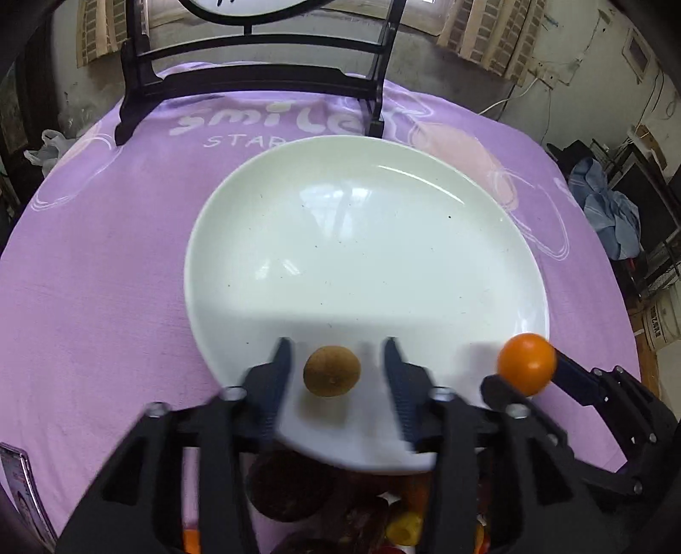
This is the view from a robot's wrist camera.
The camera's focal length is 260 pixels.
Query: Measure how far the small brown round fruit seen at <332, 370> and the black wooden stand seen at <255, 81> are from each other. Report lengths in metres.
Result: Around 0.35 metres.
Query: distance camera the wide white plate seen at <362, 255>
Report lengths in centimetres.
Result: 18 centimetres from the camera.
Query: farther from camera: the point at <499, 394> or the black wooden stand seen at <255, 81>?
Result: Farther: the black wooden stand seen at <255, 81>
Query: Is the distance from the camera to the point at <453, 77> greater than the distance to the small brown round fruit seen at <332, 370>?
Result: Yes.
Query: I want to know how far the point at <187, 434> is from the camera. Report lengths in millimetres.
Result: Estimated at 61 millimetres.
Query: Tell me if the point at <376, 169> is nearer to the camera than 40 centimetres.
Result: Yes.
